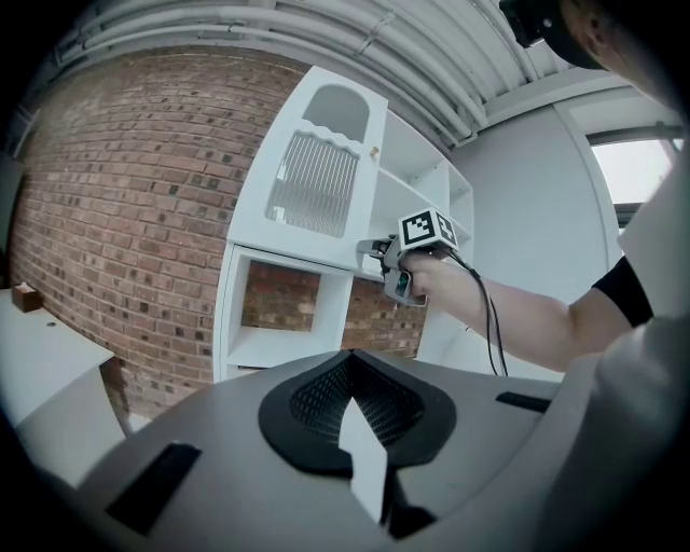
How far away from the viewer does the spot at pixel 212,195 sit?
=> About 48.1 cm
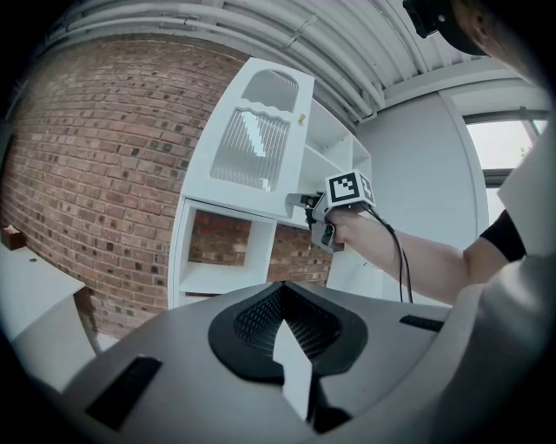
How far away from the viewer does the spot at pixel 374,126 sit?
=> About 112.3 cm
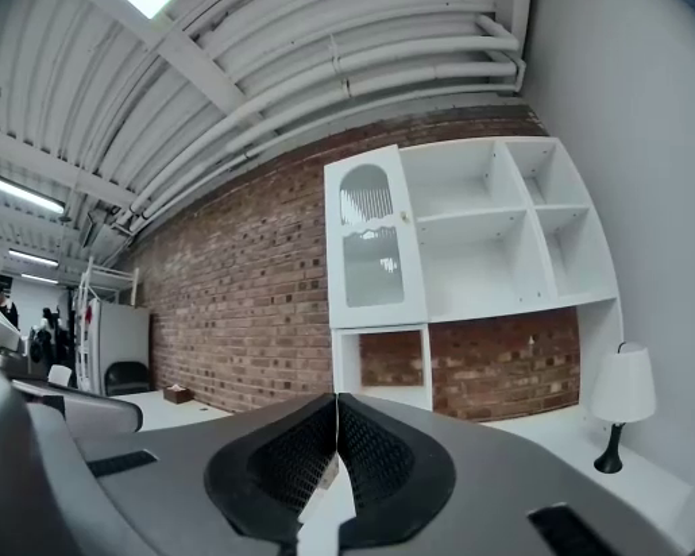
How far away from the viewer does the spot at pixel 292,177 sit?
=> About 127.8 cm
